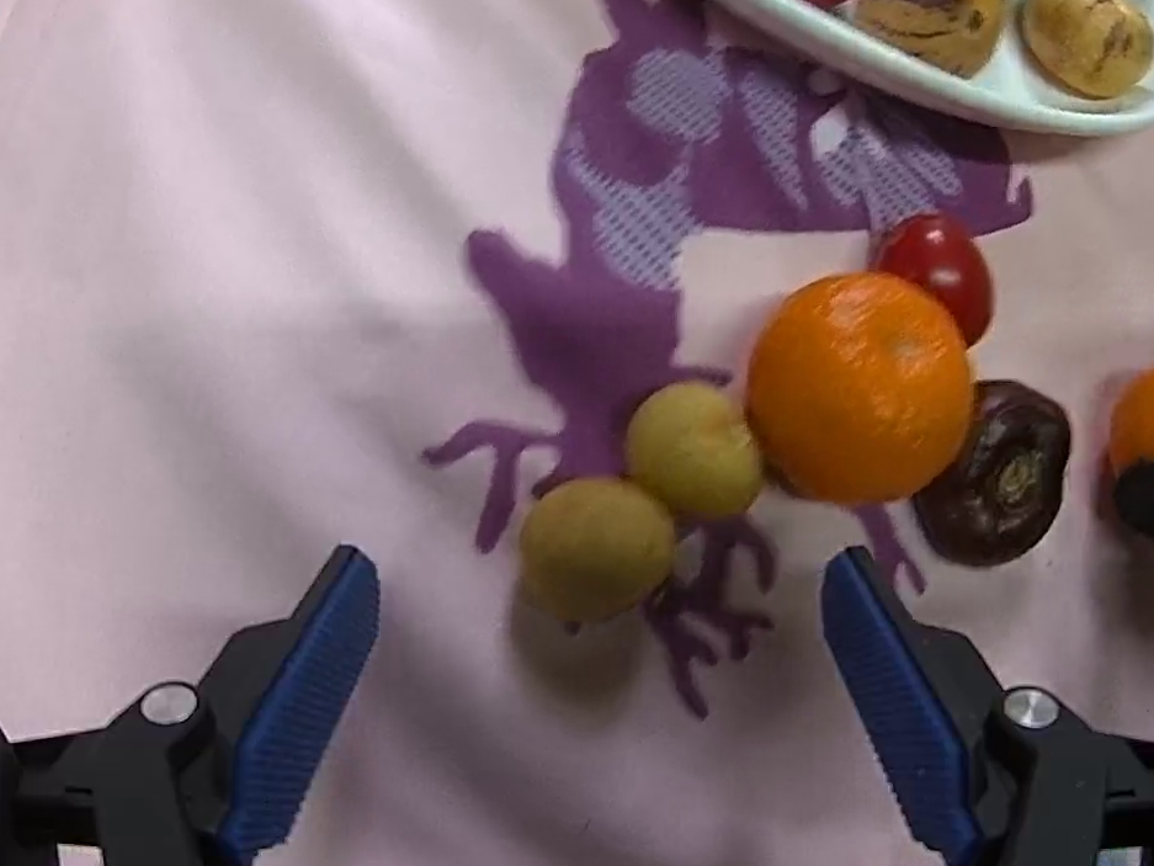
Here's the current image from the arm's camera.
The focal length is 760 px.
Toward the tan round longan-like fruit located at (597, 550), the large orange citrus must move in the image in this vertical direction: down.
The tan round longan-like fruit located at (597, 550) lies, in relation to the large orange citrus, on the left side of it in the image.
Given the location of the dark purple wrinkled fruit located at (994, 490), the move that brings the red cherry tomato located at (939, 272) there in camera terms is 1 cm to the right, 5 cm down and 1 cm back.
